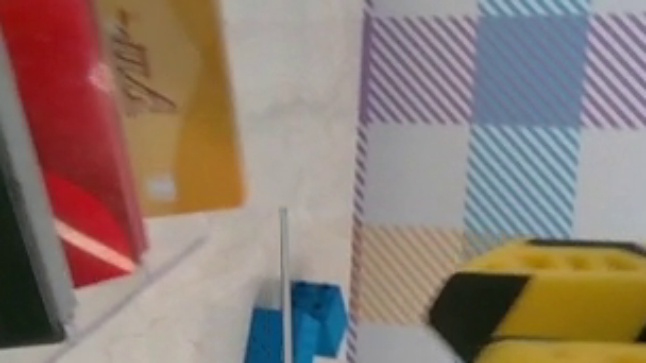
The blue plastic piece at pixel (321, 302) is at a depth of 52.8cm.
